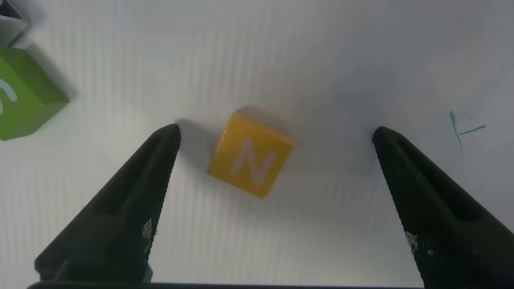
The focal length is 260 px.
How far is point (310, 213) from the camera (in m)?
0.134
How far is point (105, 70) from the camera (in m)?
0.121
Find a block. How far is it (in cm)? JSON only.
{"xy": [254, 148], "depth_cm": 11.2}
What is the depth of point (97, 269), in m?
0.062
